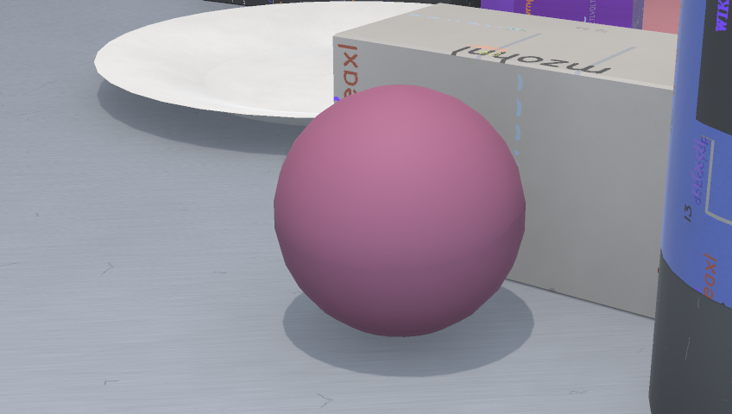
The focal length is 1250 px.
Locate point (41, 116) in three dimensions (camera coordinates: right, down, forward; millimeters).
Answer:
(-140, -39, 540)

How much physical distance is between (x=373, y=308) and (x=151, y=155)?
0.658 ft

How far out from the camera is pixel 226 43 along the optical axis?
0.629 metres

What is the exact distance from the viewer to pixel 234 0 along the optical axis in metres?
0.765

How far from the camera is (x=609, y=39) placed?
1.229ft

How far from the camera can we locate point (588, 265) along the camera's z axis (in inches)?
13.90

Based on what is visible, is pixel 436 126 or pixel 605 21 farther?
pixel 605 21

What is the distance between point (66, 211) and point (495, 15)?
0.160 metres

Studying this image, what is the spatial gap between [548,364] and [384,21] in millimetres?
133

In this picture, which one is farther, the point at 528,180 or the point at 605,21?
the point at 605,21

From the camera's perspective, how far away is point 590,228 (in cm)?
34.9

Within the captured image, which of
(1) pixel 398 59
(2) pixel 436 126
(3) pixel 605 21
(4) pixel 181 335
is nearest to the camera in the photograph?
(2) pixel 436 126

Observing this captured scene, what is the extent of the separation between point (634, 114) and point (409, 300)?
0.264 ft

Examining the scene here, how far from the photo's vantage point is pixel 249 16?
66.1cm

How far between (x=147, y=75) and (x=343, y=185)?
273 millimetres

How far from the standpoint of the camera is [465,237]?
0.997 feet

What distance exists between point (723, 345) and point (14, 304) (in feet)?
0.656

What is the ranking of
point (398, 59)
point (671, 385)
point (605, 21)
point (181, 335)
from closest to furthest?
point (671, 385) < point (181, 335) < point (398, 59) < point (605, 21)

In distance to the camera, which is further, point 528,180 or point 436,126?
point 528,180

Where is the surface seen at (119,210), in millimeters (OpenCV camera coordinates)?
(-85, 1, 430)

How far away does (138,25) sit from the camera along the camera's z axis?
0.712 metres

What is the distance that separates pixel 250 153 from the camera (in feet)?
1.602

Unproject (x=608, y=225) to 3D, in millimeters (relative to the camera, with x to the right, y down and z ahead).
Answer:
(67, 5, 346)
